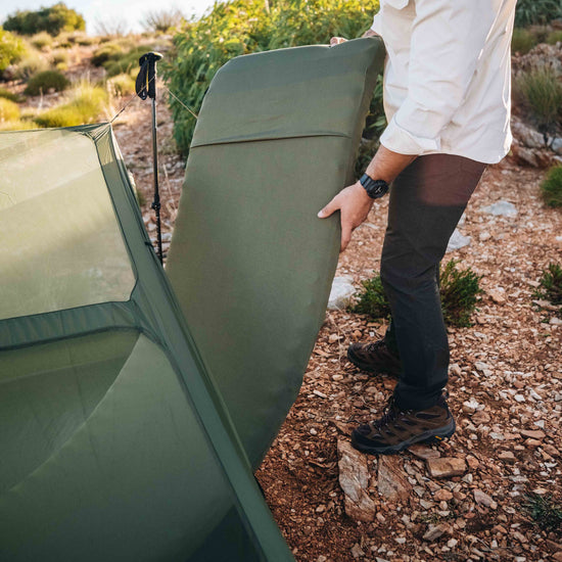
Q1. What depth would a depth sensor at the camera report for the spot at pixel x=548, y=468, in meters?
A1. About 2.37 m.

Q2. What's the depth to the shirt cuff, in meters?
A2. About 1.95 m.

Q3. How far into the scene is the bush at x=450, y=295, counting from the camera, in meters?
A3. About 3.12 m.

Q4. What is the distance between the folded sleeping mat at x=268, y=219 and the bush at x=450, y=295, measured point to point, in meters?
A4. About 1.17 m.

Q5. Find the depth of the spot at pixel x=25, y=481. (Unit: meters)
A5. About 1.76 m.

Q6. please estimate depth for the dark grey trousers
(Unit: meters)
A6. About 2.17 m.

